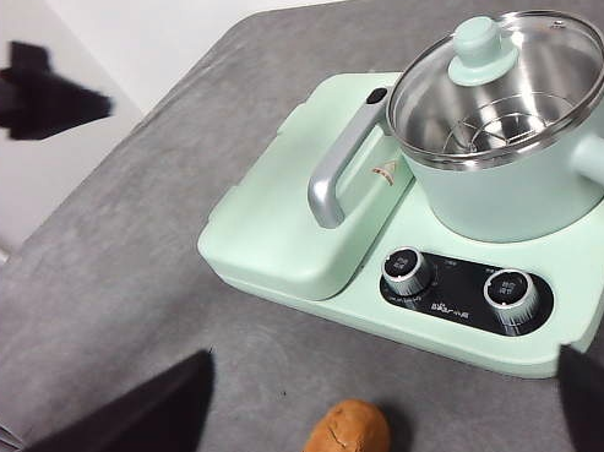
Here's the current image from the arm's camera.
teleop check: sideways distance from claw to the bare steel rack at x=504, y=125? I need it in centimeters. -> Right 8.2 centimeters
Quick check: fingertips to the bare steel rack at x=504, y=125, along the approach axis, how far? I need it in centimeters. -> 27.8 centimeters
